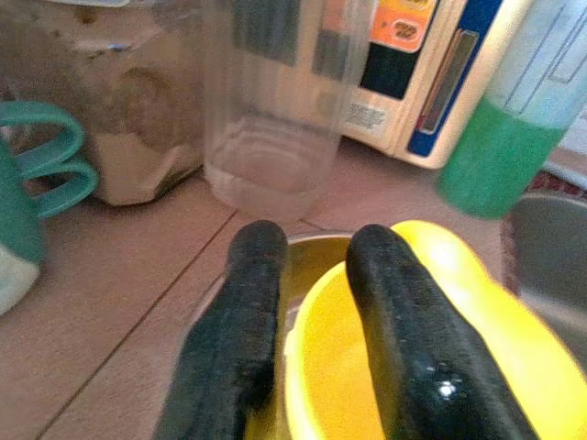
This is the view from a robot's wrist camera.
Is pixel (285, 295) at less than 10 cm from the camera?
a) No
b) Yes
=> b
How far off is pixel (491, 100) from whoever took this picture?
a) 12.2 cm
b) 6.2 cm
c) 24.1 cm
d) 3.1 cm
=> c
Are the camera and pixel (447, 161) separated by more than 50 cm?
a) Yes
b) No
=> b
Give me the range from the camera to pixel (459, 192).
a) 60.7 cm
b) 129.3 cm
c) 28.5 cm
d) 13.4 cm
=> c
Based on this photo, what's the distance between pixel (447, 161) and pixel (491, 100)?
a) 5.7 cm
b) 2.7 cm
=> a
what is distance of pixel (137, 110) to the camera
a) 28.8 cm
b) 11.2 cm
c) 18.0 cm
d) 7.0 cm
=> c
Depth reading at pixel (155, 298)?
a) 33.3 cm
b) 19.5 cm
c) 11.4 cm
=> b
